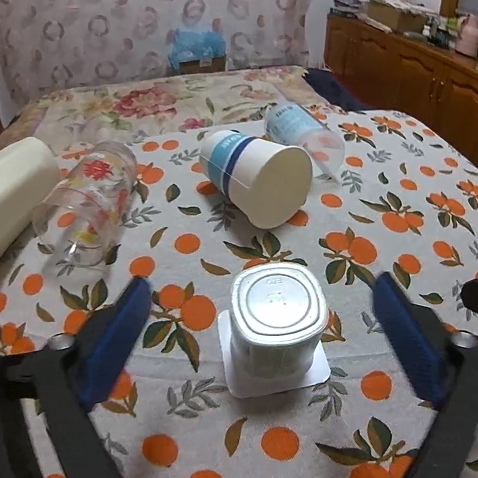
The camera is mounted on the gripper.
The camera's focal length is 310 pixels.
Along whichever side is longest, how long is the white-and-blue paper cup at (264, 177)? (in meters)

0.097m.

The white-and-blue paper cup at (264, 177) — depth? (in meters)

0.224m.

how wide would u say the white-and-blue paper cup at (264, 177) is
(in meters)

0.060m.

